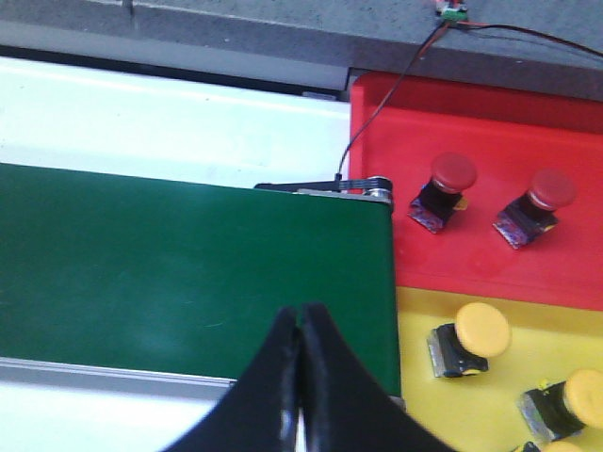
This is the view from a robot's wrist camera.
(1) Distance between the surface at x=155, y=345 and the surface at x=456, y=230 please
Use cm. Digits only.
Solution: 29.0
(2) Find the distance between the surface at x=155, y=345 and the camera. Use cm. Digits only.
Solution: 30.0
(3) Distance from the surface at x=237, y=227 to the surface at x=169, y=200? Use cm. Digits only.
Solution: 5.8
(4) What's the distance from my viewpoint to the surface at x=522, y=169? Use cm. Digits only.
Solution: 49.1
